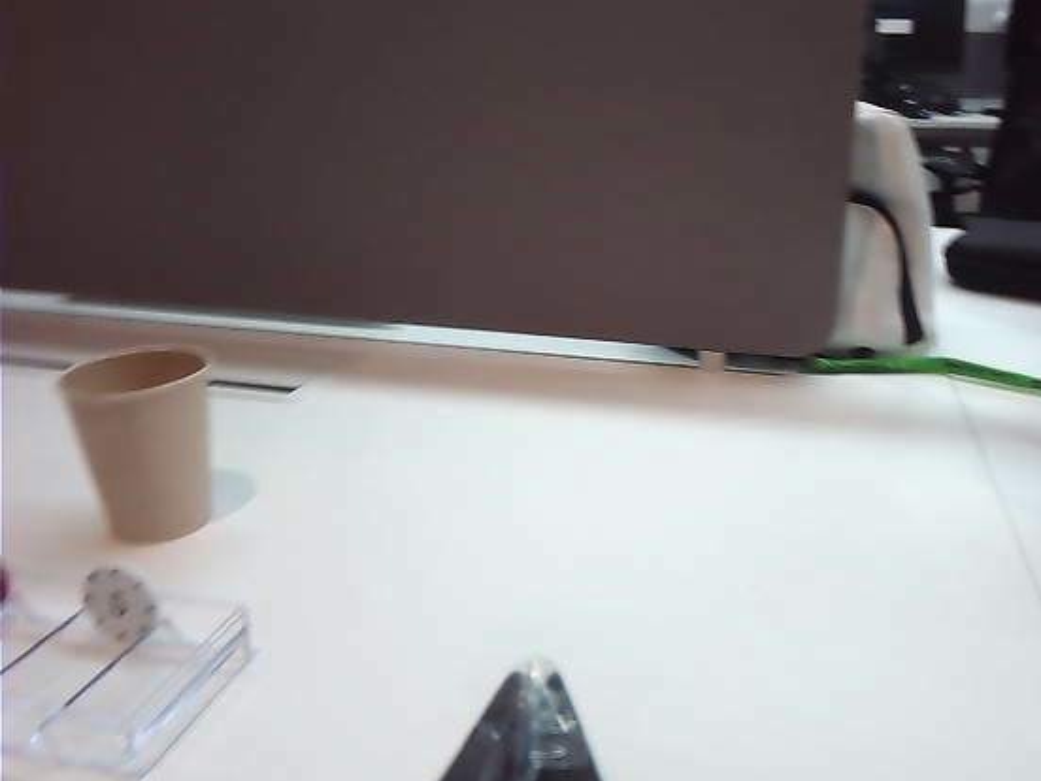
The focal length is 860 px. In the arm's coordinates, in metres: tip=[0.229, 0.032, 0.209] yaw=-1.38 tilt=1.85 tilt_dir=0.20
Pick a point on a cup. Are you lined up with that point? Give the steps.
Cup: pixel (136, 400)
Spot straight below the gripper: below the image
Offset right in the image ≈ -0.241 m
Offset up in the image ≈ 0.330 m
Image right, in the arm's axes = (cos(yaw), sin(yaw)) = (cos(-1.38), sin(-1.38)) = (0.190, -0.982)
Image up, in the arm's axes = (-sin(yaw), cos(yaw)) = (0.982, 0.190)
Move = offset right * image right + offset up * image up = -0.241 * (0.190, -0.982) + 0.330 * (0.982, 0.190) = (0.278, 0.299) m
Target = tip + move = (0.229, 0.032) + (0.278, 0.299) = (0.507, 0.331) m
Distance to move = sqrt(0.278^2 + 0.299^2) = 0.408 m
Lined up (within 0.02 m)? 0.408 >= 0.02, so no
